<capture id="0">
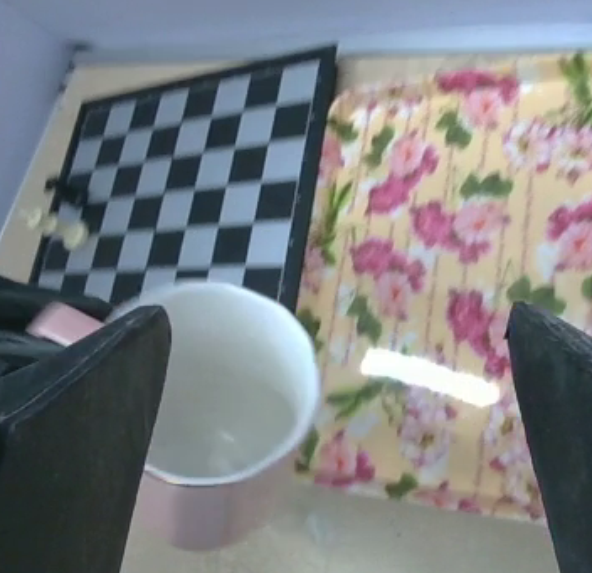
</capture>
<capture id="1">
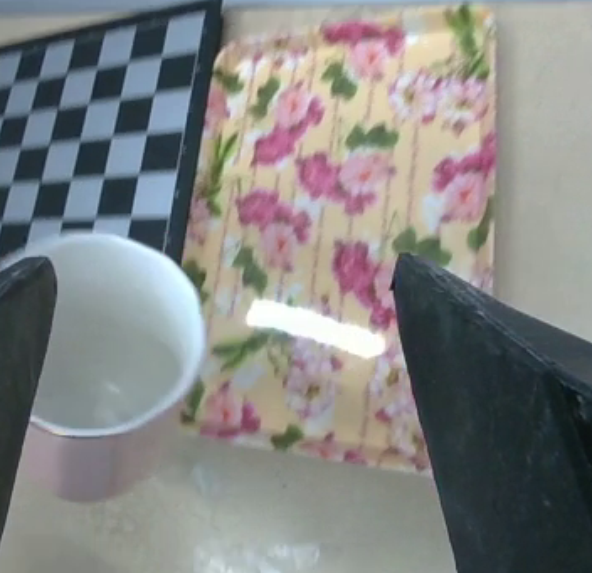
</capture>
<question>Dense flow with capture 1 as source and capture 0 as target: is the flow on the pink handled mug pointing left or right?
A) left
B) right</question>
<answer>B</answer>
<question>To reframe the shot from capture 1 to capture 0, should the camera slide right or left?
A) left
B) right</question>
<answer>A</answer>
